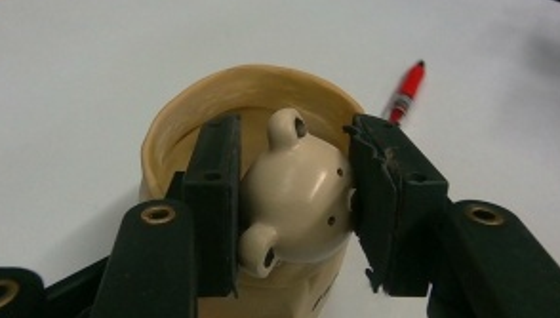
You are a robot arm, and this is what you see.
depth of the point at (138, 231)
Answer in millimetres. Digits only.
64
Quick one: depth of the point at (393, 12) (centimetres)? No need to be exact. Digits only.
36
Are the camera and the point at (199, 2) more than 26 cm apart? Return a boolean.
True
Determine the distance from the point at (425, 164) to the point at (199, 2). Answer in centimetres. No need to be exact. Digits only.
29
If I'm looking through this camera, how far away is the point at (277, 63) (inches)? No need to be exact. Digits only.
11
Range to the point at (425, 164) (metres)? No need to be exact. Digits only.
0.08
